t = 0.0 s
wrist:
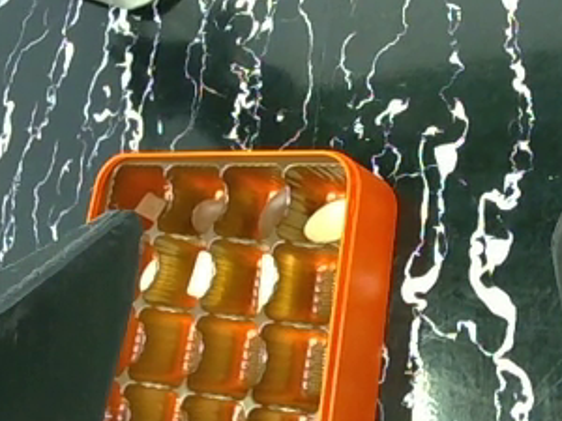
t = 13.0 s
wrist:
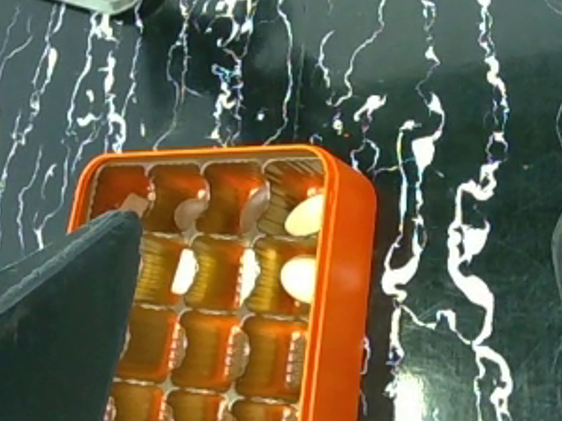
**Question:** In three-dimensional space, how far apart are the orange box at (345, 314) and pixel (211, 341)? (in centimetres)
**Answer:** about 9.0 centimeters

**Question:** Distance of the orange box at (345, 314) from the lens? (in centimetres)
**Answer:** about 39.8 centimeters

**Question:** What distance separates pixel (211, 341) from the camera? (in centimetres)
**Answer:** about 44.4 centimeters

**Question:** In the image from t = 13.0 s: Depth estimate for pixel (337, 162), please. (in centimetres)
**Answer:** about 39.7 centimeters

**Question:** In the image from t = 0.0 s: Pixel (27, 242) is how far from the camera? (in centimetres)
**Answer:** about 58.4 centimeters

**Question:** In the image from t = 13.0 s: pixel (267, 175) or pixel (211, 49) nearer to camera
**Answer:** pixel (267, 175)

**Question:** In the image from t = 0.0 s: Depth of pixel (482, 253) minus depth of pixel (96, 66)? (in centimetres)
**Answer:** about -19.8 centimeters

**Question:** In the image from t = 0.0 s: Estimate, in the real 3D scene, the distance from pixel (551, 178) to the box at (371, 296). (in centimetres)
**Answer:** about 11.6 centimeters

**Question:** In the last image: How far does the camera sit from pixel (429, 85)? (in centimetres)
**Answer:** about 43.3 centimeters

